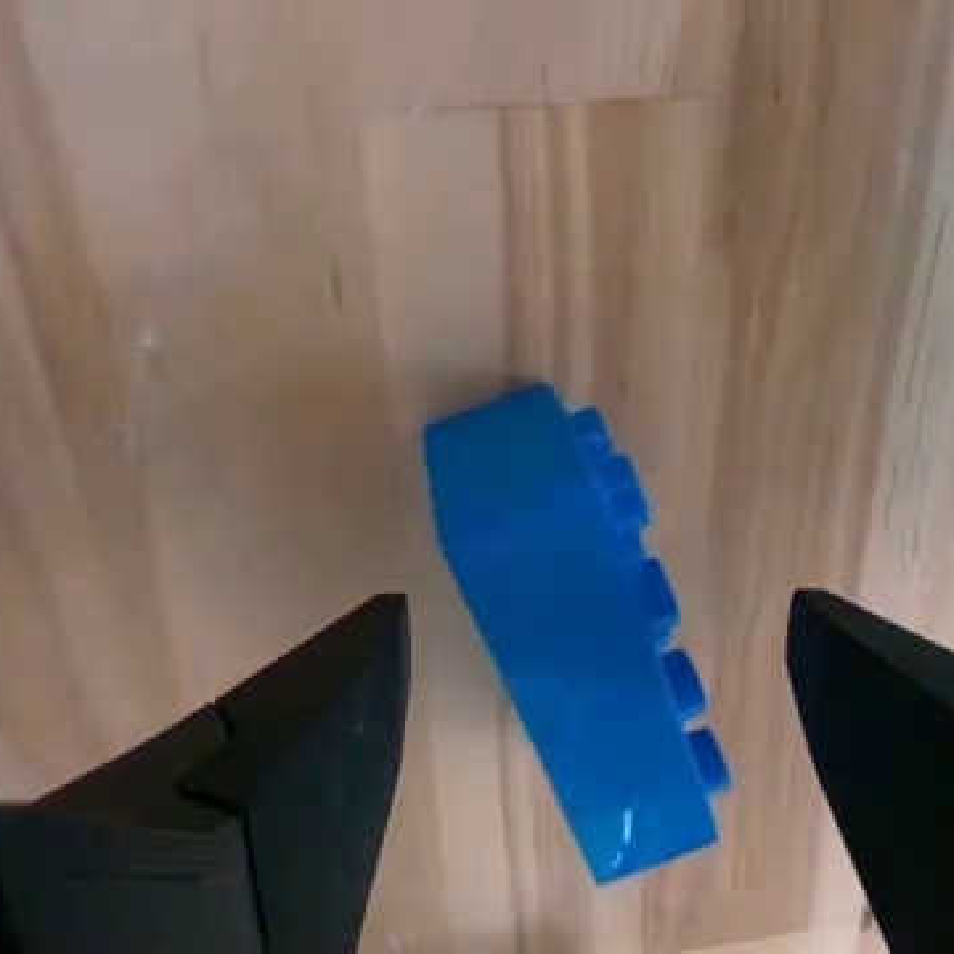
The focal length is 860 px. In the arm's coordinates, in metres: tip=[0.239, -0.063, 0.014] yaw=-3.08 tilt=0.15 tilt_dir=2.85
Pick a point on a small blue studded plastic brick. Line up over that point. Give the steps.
Small blue studded plastic brick: pixel (573, 632)
Spot straight below the gripper: (611, 623)
Offset right in the picture ~ -0.007 m
Offset up in the picture ~ 0.002 m
Picture right, in the arm's axes = (cos(yaw), sin(yaw)) = (cos(-3.08), sin(-3.08)) = (-0.998, -0.062)
Picture up, in the arm's axes = (-sin(yaw), cos(yaw)) = (0.062, -0.998)
Move = offset right * picture right + offset up * picture up = -0.007 * (-0.998, -0.062) + 0.002 * (0.062, -0.998) = (0.007, -0.002) m
Target = tip + move = (0.239, -0.063) + (0.007, -0.002) = (0.246, -0.065) m
Distance to move = sqrt(0.007**2 + (-0.002)**2) = 0.007 m
Lined up before moving (within 0.02 m)? 0.007 < 0.02, so yes
